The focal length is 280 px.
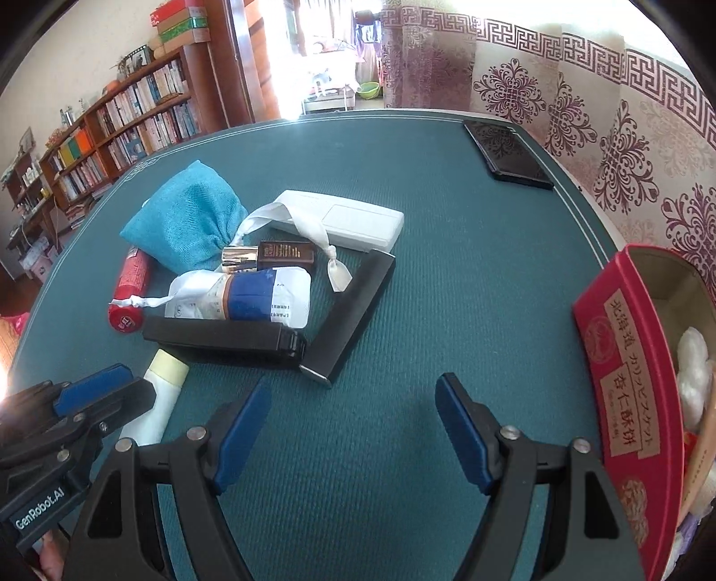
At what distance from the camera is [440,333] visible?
147mm

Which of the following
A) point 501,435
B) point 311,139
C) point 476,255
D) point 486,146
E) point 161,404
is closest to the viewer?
point 501,435

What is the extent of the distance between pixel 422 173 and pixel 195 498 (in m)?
0.279

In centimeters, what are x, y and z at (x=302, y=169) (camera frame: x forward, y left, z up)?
(25.8, 5.3, 14.3)

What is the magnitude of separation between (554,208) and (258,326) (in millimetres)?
275

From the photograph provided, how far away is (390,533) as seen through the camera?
92 mm

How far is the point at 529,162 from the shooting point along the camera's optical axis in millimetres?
238

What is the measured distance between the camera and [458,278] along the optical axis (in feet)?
0.547

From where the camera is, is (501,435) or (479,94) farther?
(479,94)

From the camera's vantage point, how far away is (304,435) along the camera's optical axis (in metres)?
0.123

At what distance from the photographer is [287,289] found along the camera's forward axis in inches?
5.45

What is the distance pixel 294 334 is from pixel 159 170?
44.1cm

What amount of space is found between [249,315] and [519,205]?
23.7cm

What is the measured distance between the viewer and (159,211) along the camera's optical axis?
15.1cm

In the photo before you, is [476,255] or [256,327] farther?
[476,255]

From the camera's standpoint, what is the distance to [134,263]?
0.546 feet

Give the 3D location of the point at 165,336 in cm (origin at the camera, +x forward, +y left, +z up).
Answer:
(12.9, 10.6, -1.7)

